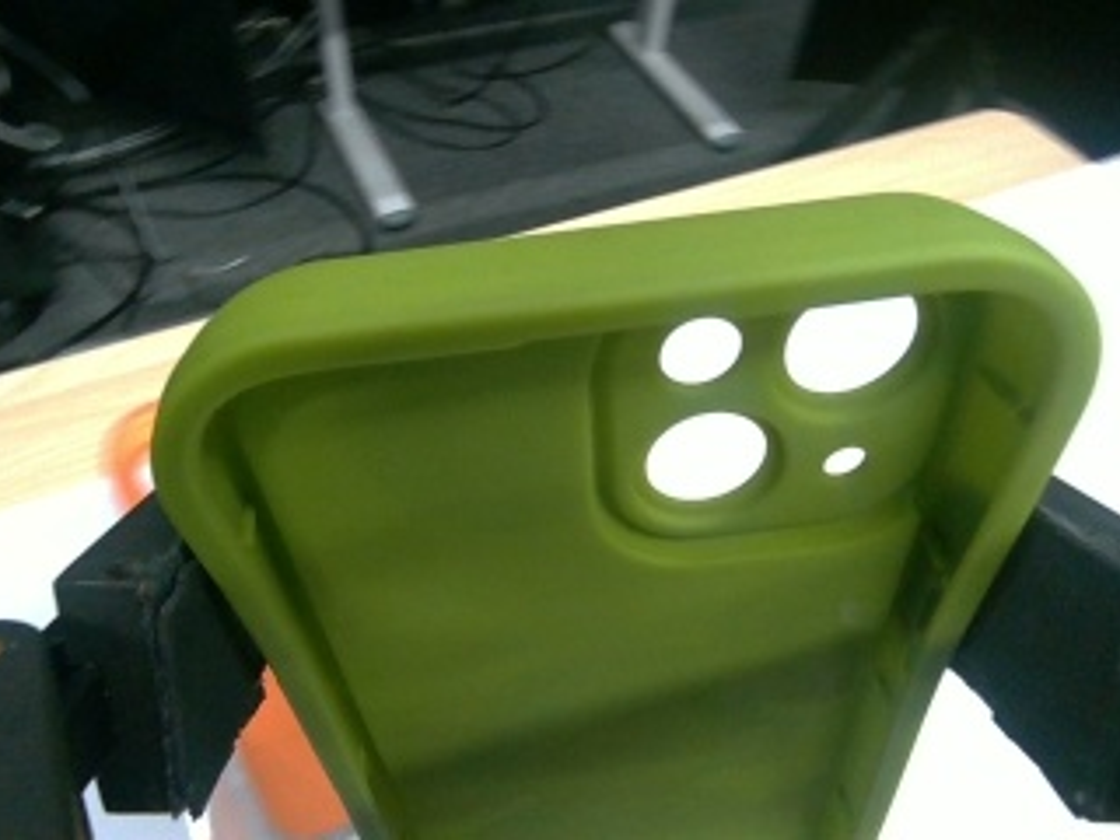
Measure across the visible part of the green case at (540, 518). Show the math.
Physical size ≈ 7.6 cm
Endpoints: (176, 518), (1023, 518)
Size in pixels = 1023 - 176 = 847 px
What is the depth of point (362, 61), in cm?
168.0
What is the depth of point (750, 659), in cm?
9.0
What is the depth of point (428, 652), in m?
0.085
